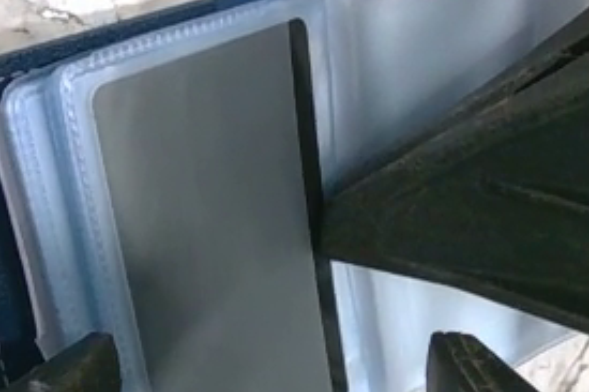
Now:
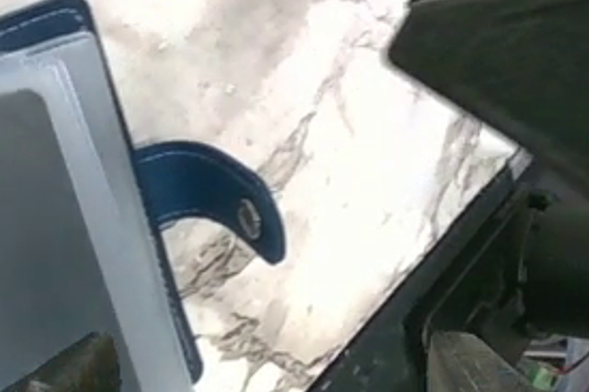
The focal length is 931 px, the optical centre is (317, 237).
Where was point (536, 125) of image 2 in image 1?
moved
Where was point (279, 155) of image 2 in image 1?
out of view
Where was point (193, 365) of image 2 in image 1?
hidden
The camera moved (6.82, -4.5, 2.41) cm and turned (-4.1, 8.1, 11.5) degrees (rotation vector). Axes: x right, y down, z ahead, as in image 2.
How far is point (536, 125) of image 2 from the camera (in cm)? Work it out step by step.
Match in image 1: it moved, so can't triangulate
Estimated depth ≈ 16.5 cm
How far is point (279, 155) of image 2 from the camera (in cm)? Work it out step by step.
Match in image 1: out of view, so can't triangulate
Estimated depth ≈ 28.6 cm
